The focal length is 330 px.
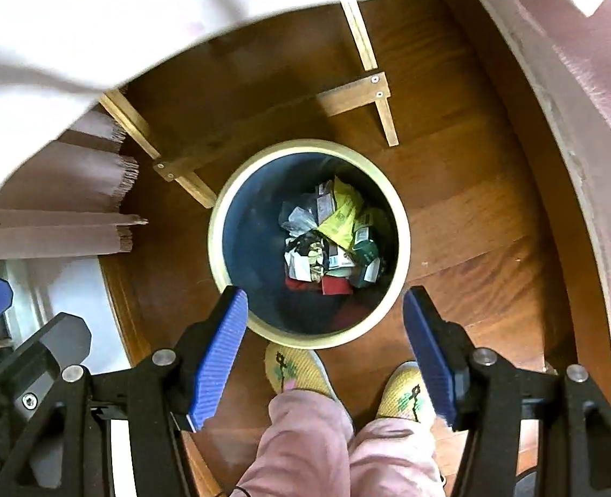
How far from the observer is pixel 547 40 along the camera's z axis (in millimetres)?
162

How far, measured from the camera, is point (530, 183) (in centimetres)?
48.3

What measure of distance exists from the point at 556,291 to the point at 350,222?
42.4 centimetres

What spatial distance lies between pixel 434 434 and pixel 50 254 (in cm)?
80.1

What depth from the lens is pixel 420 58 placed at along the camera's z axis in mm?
522

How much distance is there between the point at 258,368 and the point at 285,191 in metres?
0.383

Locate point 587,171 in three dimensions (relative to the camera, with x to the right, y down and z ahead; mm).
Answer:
(241, -57, 200)

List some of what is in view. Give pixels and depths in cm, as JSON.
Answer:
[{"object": "crossbar", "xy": [277, 112], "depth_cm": 44.0}]

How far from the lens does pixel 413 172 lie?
542 millimetres

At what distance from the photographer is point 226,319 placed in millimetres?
106

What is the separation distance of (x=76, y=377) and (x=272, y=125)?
0.444 meters

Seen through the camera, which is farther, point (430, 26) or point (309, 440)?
point (430, 26)

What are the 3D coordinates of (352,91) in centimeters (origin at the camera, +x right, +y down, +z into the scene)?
(6.5, -21.9, 42.0)

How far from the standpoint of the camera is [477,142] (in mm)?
506

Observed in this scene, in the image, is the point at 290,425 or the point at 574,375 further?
the point at 290,425

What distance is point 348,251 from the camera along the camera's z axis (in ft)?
1.513

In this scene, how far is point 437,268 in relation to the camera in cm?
54.1

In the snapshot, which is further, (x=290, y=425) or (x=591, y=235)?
(x=290, y=425)
